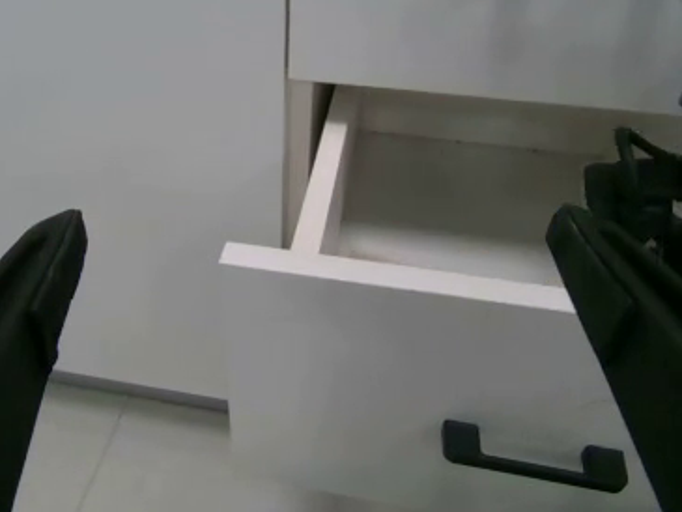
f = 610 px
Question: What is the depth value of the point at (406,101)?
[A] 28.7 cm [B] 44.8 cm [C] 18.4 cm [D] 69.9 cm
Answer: [D] 69.9 cm

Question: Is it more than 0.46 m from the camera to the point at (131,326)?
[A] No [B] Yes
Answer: [B] Yes

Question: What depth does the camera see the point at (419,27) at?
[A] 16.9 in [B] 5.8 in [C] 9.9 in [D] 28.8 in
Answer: [A] 16.9 in

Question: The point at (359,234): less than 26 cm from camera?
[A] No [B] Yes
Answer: [A] No

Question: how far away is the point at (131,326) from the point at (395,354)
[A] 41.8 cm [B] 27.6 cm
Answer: [A] 41.8 cm

